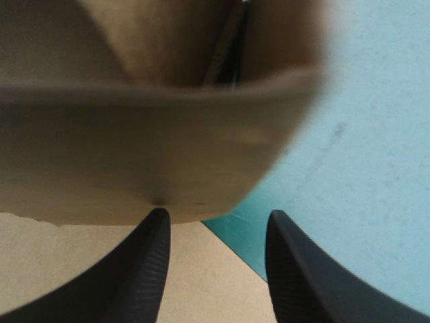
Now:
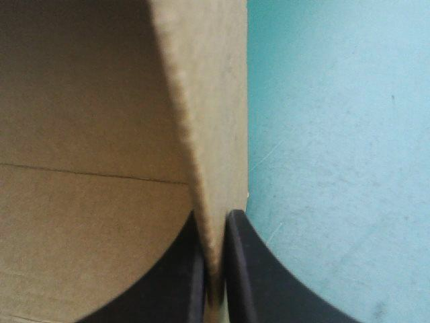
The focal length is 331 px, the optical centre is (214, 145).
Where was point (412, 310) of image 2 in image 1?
[370, 130]
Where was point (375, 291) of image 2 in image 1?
[341, 114]
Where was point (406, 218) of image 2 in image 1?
[381, 51]
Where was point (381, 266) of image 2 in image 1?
[350, 93]
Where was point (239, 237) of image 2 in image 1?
on the gripper
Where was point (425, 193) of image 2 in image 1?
[403, 29]
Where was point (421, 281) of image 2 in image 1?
[383, 107]
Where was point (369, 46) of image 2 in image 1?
out of view
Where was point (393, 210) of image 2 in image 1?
[370, 43]
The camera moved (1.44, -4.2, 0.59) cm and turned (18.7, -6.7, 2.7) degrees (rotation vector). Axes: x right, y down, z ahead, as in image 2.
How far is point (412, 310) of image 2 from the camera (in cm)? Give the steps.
Match in image 1: (370, 130)
Lens distortion: small
Corrected for the turn = (370, 130) rotated by (-18.7, 6.7, -2.7) degrees = (429, 234)
Disparity in y = 234 - 310 = -76 px
Pixels from centre = 234 - 145 = 89 px
Depth = (focal length · move down - pixels from centre · move ahead) / disparity = (331 · (-4.2) - 89 · 0.59) / (-76) = (-1390.2 - 52.51) / (-76) = -1442.71 / (-76) = 19.0 cm
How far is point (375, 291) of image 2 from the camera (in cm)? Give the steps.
Match in image 1: (341, 114)
Lens distortion: small
Corrected for the turn = (341, 114) rotated by (-18.7, 6.7, -2.7) degrees = (392, 217)
Disparity in y = 217 - 291 = -74 px
Pixels from centre = 217 - 145 = 72 px
Depth = (focal length · move down - pixels from centre · move ahead) / disparity = (331 · (-4.2) - 72 · 0.59) / (-74) = (-1390.2 - 42.48) / (-74) = -1432.68 / (-74) = 19.4 cm
